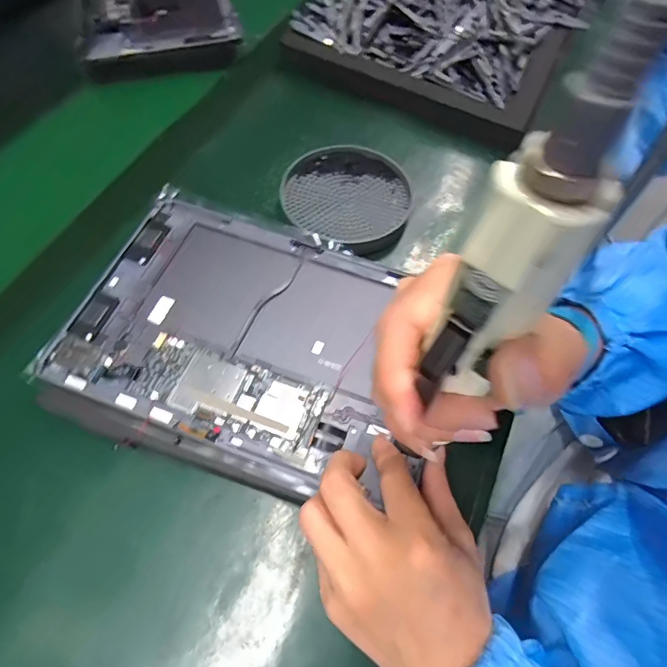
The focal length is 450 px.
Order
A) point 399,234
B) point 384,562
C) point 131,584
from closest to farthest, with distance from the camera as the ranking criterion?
point 384,562
point 399,234
point 131,584

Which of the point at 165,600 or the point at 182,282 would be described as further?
the point at 165,600

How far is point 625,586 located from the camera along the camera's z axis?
234 mm

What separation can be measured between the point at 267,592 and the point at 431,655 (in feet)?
0.33

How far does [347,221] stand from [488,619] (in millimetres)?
299

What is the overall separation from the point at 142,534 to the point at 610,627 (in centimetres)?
55.3

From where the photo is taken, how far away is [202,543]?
0.63 metres

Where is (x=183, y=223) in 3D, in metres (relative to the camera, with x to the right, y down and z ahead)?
(-0.117, -0.086, 0.351)

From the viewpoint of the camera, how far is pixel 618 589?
0.770ft

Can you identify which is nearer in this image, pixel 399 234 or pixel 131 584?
pixel 399 234

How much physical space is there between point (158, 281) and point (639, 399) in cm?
32.1

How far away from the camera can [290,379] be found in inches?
11.83

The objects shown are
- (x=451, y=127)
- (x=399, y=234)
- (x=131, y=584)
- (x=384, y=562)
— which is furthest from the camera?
(x=131, y=584)

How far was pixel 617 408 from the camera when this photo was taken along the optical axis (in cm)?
26.4

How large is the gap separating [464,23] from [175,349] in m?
0.45

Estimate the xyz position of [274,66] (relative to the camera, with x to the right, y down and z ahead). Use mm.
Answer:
(-62, -279, 468)

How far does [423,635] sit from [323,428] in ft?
0.40

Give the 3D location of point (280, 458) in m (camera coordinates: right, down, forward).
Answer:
(-0.032, 0.077, 0.274)

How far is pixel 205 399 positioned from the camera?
0.950 ft

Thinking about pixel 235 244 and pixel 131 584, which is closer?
pixel 235 244

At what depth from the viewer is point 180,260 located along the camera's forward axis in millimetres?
338

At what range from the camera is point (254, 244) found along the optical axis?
0.35 metres

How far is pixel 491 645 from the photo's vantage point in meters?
0.22
